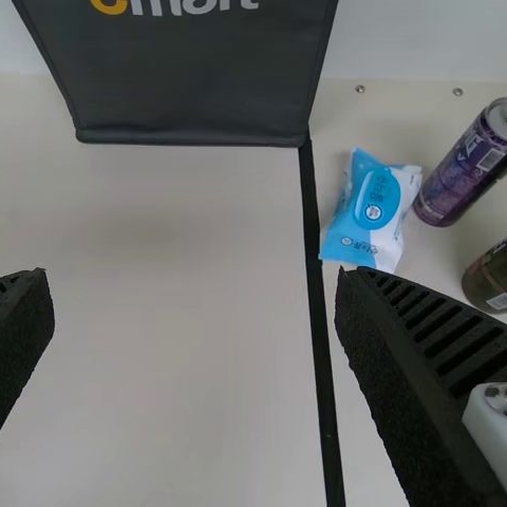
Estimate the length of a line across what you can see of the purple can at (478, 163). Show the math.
True size: about 5.4 cm
Endpoints: (457, 142), (496, 180)
Apparent size = sqrt((496 - 457)^2 + (180 - 142)^2) = 54 px
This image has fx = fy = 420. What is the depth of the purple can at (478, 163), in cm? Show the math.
Depth = focal length * true size / apparent size = 420 * 5.4 / 54 = 42.0 cm
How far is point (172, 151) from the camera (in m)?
0.543
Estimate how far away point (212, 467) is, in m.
0.388
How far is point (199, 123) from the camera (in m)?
0.521
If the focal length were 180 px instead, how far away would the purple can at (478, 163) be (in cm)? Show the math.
Depth = focal length * true size / apparent size = 180 * 5.4 / 54 = 18.0 cm
